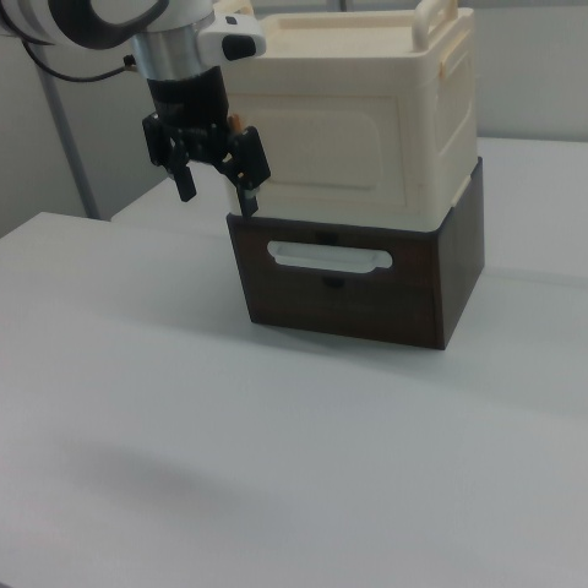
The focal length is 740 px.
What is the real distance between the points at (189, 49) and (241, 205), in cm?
18.0
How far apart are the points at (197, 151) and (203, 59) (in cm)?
10.7
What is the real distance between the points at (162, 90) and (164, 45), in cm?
5.1
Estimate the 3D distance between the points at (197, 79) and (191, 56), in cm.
5.1
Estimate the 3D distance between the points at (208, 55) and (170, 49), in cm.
3.7
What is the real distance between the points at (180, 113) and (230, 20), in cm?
10.5
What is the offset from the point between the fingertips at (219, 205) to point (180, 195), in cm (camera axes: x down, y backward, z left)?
-1.2, -0.8, 4.7
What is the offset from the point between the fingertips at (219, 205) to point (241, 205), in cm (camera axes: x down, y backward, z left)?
0.5, 3.9, -3.0
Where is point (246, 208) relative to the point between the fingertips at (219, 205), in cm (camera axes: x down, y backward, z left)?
0.8, 3.5, -3.5
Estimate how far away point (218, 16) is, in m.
0.74
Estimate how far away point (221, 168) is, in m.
0.79
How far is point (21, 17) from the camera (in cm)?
63.4
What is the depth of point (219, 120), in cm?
77.0
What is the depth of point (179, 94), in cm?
73.7
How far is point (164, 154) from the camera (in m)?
0.86
